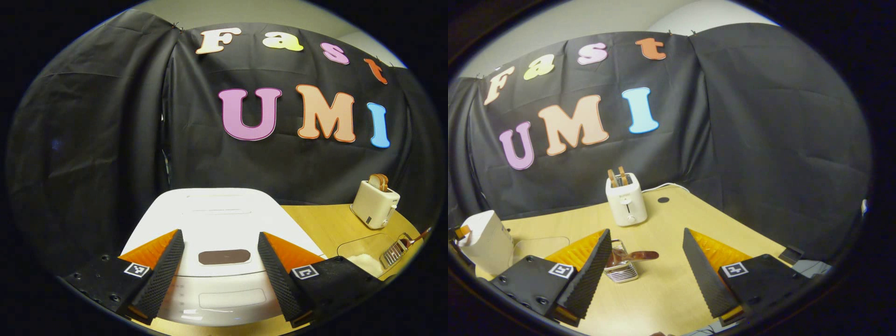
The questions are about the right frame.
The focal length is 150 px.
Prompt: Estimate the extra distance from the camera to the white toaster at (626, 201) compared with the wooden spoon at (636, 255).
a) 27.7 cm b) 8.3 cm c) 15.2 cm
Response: a

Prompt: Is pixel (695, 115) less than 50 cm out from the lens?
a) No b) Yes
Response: a

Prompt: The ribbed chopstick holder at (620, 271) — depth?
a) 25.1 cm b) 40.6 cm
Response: a

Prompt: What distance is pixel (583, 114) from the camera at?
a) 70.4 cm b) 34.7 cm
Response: a

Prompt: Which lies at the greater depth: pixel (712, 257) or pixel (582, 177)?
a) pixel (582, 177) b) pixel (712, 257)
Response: a

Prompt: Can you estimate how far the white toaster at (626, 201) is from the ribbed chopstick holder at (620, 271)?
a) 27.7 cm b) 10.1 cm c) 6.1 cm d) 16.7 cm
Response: a

